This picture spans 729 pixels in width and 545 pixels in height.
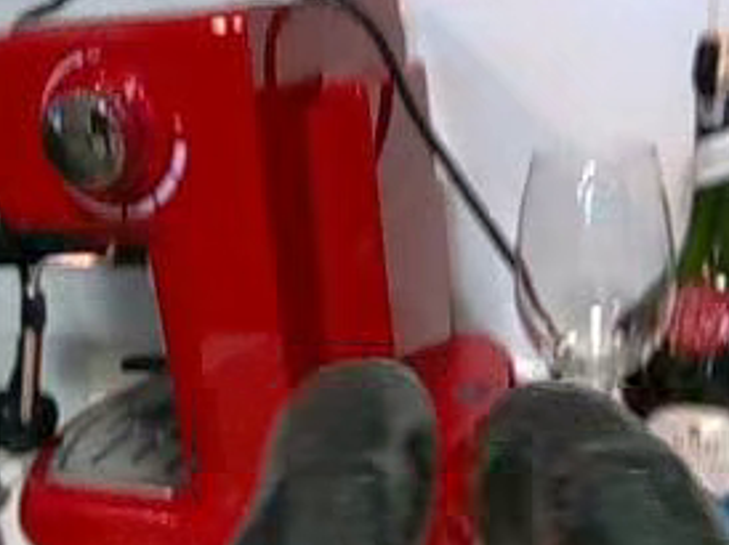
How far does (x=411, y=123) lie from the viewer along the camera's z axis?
1.835 ft

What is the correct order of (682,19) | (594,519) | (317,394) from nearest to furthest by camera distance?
1. (594,519)
2. (317,394)
3. (682,19)

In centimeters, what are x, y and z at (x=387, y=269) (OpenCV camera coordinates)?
(1.1, -0.1, 52.6)

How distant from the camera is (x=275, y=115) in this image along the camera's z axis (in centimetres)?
48.5

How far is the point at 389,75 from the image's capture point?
53.6 cm

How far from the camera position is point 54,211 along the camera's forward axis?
0.516m

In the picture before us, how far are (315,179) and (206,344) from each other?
0.094 m

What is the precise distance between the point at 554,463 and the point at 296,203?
0.429m

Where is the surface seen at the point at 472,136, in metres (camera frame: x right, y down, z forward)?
(0.066, -0.083, 0.660)

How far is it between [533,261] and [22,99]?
0.836ft

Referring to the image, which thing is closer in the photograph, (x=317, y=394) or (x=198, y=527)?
(x=317, y=394)

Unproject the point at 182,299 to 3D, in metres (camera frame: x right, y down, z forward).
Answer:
(-0.086, 0.013, 0.506)

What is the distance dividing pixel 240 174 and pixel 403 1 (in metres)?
0.227

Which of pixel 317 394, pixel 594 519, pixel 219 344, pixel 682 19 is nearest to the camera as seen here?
pixel 594 519

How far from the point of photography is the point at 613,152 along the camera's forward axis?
501 mm

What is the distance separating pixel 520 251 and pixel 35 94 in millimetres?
241

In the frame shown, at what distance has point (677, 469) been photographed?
76mm

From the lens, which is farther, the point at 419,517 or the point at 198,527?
the point at 198,527

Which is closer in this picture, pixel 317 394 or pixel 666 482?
pixel 666 482

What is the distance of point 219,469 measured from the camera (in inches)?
20.56

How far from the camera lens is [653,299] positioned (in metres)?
0.513

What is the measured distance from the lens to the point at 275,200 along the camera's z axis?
0.487m

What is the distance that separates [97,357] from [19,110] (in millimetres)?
326
